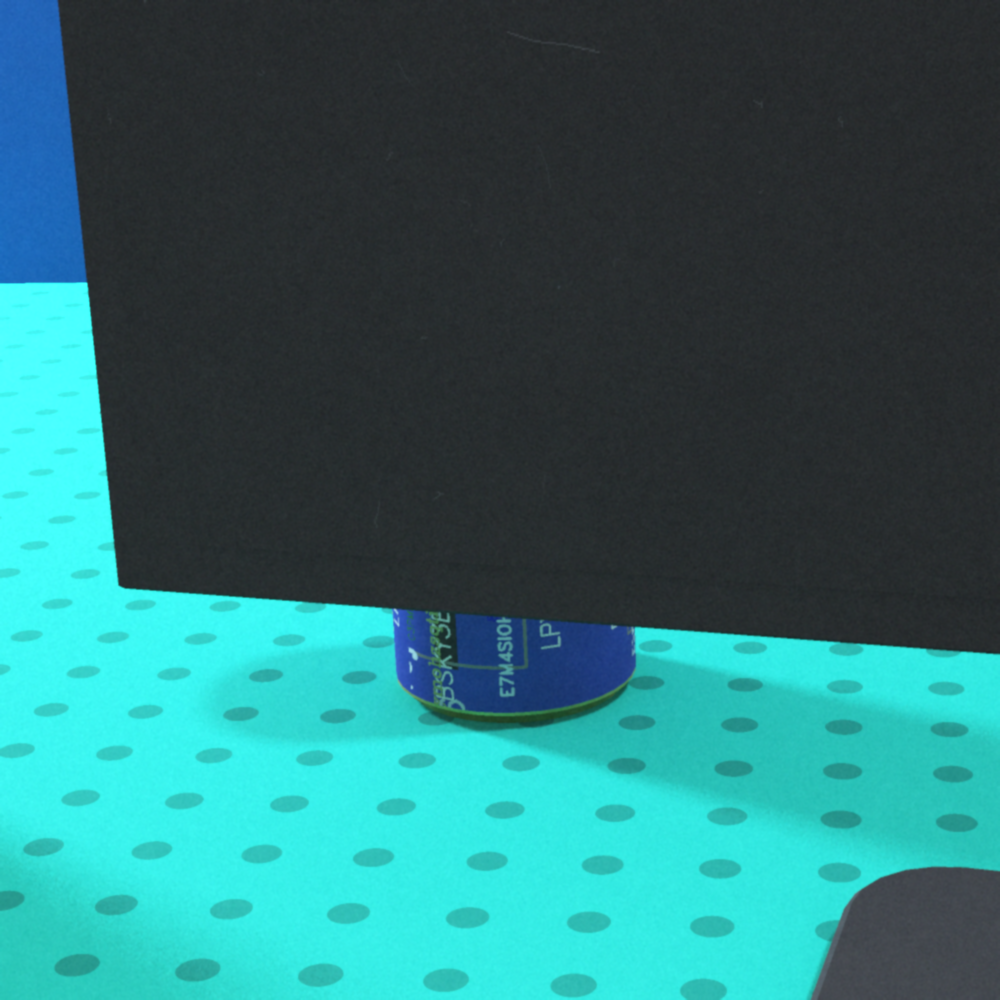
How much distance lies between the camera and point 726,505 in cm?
44.5

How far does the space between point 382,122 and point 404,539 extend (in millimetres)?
87

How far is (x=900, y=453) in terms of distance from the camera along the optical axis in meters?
0.431

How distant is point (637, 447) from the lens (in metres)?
0.447

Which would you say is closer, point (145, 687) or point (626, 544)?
point (626, 544)

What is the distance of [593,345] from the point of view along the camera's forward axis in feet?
1.454

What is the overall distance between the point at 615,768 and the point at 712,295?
0.764 feet

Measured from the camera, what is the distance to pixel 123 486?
0.487m

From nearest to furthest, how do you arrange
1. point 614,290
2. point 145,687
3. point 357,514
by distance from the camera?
1. point 614,290
2. point 357,514
3. point 145,687

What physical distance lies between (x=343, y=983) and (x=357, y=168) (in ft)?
0.646

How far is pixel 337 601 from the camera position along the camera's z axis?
1.574 ft

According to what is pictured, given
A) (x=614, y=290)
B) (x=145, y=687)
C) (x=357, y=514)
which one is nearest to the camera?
(x=614, y=290)

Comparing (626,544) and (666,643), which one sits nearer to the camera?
(626,544)

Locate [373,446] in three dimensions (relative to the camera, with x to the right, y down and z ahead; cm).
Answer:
(-2.6, -1.1, 46.5)

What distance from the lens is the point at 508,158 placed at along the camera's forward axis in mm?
437

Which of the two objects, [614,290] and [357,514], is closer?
[614,290]

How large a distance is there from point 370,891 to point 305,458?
14.8 cm

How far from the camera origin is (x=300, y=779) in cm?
63.8

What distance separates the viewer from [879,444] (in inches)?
16.99

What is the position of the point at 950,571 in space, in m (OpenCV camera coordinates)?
(0.087, 0.014, 0.435)

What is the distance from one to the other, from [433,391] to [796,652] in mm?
284

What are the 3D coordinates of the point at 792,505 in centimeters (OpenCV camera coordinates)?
(5.7, 0.1, 44.1)

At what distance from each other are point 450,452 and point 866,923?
6.22 inches
